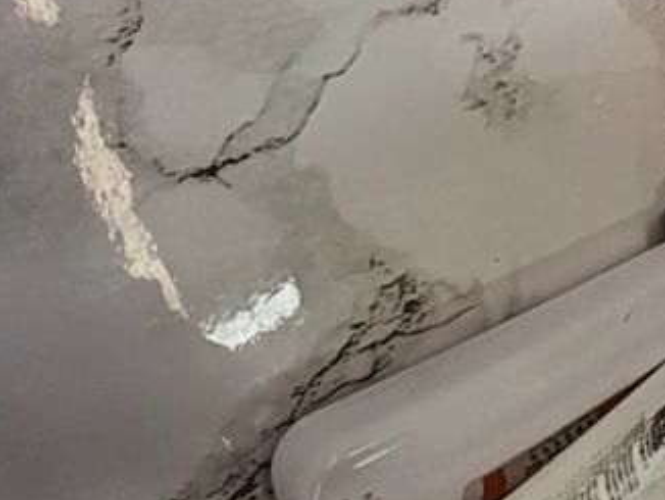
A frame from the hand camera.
range to the point at x=455, y=64: 11 cm
the point at x=455, y=64 → the point at x=400, y=31 length: 1 cm
the point at x=639, y=158 farther than the point at x=400, y=31 by: 3 cm
the point at x=376, y=84 depth (from camera): 10 cm
viewer distance to the point at x=258, y=162: 10 cm
the point at x=319, y=213 camera depth: 10 cm
camera range to the point at x=331, y=39: 10 cm
